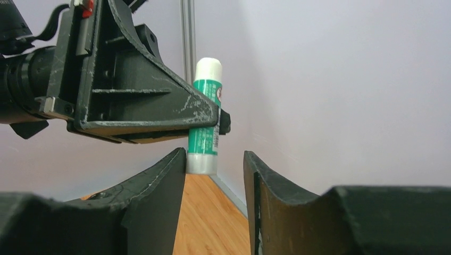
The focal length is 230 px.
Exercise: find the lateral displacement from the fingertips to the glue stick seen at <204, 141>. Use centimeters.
0.5 cm to the left.
